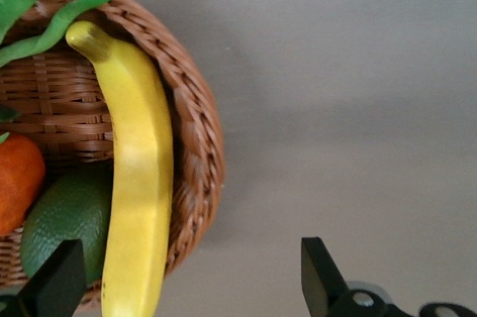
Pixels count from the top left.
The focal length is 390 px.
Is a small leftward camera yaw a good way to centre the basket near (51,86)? yes
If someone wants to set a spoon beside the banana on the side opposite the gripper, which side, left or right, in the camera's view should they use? left
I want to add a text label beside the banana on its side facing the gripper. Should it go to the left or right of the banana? right
